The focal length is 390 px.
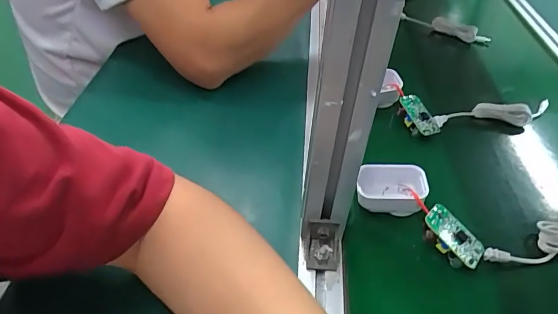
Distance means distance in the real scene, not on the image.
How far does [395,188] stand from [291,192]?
0.217m

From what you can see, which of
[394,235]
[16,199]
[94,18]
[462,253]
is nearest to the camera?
[16,199]

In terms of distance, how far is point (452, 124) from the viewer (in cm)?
53.1

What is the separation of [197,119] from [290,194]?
0.598 feet

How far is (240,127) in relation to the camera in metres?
0.569

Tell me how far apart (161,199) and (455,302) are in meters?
0.287

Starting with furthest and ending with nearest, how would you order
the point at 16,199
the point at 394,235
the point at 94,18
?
the point at 94,18 > the point at 394,235 > the point at 16,199

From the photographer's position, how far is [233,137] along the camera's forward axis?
0.583 metres

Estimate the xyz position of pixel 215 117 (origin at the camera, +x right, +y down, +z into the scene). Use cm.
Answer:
(-9.1, -5.7, 56.8)

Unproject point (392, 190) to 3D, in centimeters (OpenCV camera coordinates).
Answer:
(12.6, 3.7, 43.2)

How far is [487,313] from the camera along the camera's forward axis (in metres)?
0.369

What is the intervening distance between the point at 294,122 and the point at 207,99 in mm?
124

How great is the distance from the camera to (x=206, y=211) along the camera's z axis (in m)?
0.291

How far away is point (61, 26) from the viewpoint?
24.61 inches

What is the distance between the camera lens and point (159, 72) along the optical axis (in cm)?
56.4

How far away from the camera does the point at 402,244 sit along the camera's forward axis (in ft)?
1.292

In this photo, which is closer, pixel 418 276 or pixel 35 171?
pixel 35 171

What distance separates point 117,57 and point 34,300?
37.0cm

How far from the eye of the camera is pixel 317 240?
378 millimetres

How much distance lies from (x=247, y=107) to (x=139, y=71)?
16.7 centimetres

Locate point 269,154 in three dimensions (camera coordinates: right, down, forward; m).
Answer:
(-0.014, -0.003, 0.590)

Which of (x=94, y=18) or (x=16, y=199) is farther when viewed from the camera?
(x=94, y=18)

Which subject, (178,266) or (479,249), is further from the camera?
(479,249)
